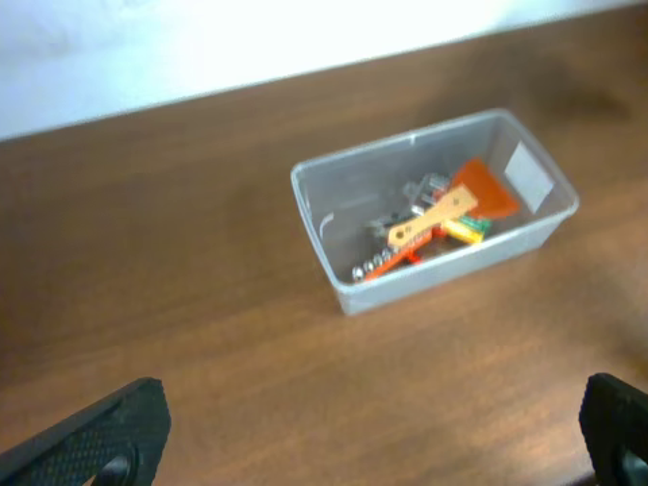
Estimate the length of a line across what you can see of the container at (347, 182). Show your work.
Physical span ≈ 19.6 cm
Edges: (413, 129), (462, 274)
Apparent span = √((462 − 413)² + (274 − 129)²) = 153 px
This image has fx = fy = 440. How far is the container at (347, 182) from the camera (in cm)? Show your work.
Depth = focal length × physical span / apparent span = 440 × 19.6 / 153 = 56.4 cm
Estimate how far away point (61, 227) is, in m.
0.596
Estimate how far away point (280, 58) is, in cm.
75.0
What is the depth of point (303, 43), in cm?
74.6
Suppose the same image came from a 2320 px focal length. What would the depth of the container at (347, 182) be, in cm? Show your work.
Depth = focal length × physical span / apparent span = 2320 × 19.6 / 153 = 297.2 cm
